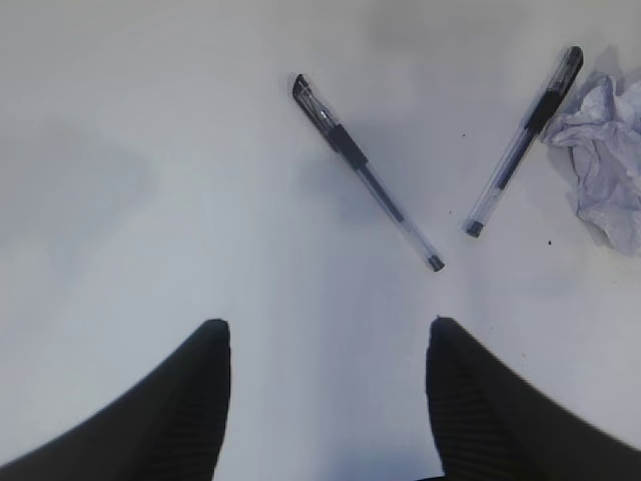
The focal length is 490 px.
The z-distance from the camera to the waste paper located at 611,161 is 12 inches.
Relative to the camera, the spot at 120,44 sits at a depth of 12 inches.
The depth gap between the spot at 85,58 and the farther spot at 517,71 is 2 inches.
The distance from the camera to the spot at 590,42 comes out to 14 inches.
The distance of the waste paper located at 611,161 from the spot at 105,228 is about 12 inches.
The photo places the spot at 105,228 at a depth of 11 inches.
